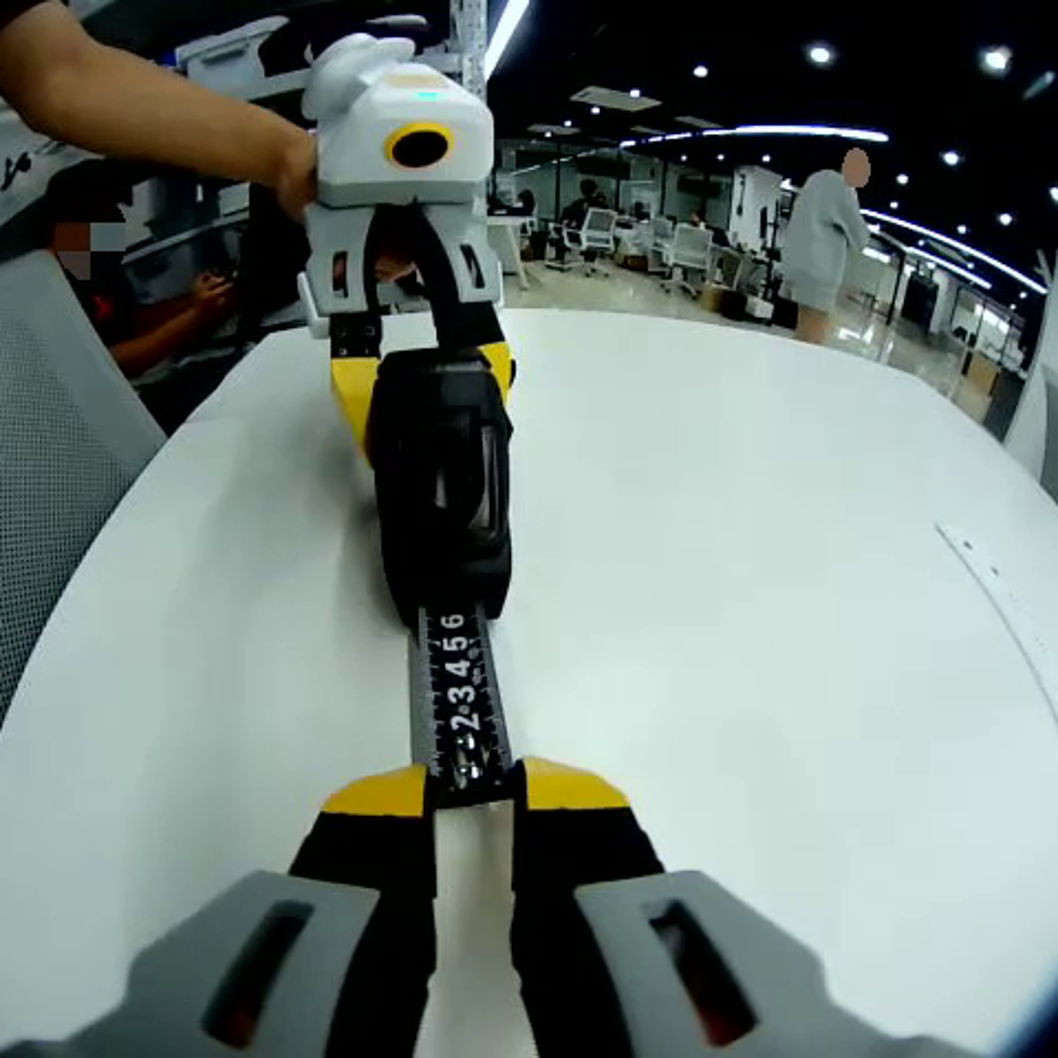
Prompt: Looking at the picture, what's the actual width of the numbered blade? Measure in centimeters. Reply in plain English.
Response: Probably around 2.5 cm.

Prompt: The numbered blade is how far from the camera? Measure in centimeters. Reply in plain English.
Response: About 12.8 cm.

